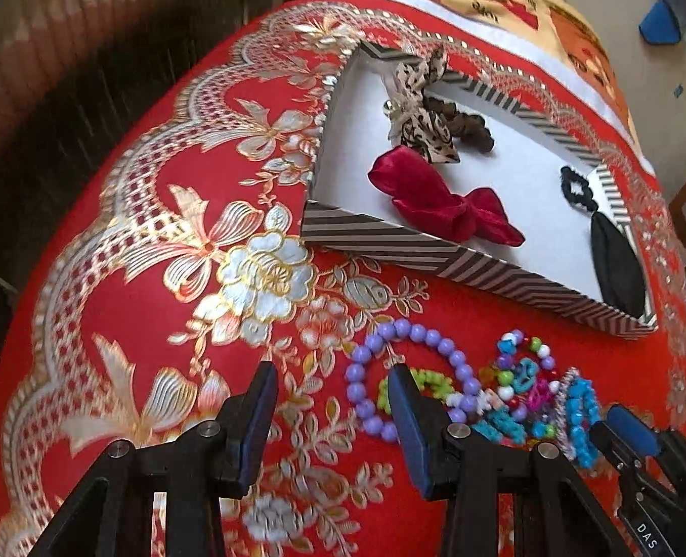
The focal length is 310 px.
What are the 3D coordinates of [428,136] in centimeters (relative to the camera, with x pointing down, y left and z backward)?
(-10.4, -6.3, -20.6)

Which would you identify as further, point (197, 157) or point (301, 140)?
point (301, 140)

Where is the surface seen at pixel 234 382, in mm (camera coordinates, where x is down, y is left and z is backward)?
(49, 51, -136)

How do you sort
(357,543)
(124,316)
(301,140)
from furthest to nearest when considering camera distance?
(301,140) > (124,316) > (357,543)

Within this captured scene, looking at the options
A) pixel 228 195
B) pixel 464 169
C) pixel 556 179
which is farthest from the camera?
pixel 556 179

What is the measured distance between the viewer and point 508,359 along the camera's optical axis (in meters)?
0.152

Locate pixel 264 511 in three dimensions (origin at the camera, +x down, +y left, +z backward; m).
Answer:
(0.108, 0.036, -0.112)

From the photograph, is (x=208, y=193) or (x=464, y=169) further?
(x=464, y=169)

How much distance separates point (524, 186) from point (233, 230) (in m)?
0.245

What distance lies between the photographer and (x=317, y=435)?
13.3cm

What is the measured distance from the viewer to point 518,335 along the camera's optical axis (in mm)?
167

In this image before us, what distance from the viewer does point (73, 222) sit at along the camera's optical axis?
148 millimetres

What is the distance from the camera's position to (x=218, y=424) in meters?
0.074

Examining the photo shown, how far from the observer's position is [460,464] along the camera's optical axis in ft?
0.211

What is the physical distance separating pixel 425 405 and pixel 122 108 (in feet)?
1.444

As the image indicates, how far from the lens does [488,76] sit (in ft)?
1.005

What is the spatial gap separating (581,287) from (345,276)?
20.6cm

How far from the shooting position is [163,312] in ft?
0.463

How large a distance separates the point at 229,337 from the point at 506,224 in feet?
0.576

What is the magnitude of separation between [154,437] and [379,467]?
112 millimetres

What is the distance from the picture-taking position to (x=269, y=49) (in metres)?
0.264

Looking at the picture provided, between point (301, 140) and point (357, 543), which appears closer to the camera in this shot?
point (357, 543)

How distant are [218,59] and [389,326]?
0.305 metres
